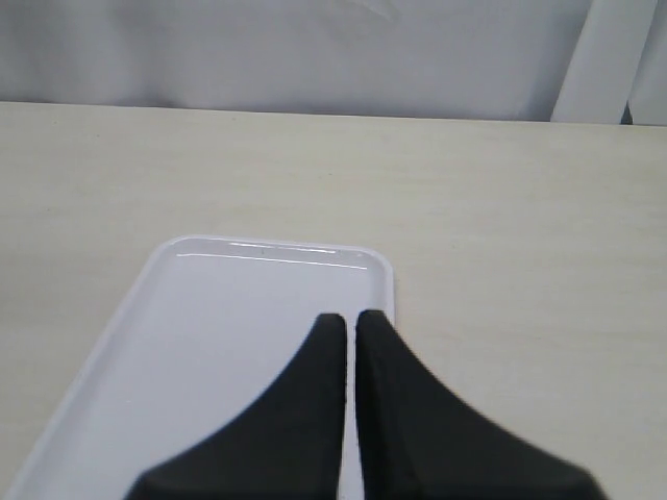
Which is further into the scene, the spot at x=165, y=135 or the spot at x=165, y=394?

spot at x=165, y=135

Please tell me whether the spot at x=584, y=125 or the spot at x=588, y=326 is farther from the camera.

spot at x=584, y=125

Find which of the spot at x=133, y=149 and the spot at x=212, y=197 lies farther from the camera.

spot at x=133, y=149

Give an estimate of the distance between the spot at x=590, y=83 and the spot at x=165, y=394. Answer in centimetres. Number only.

57.5

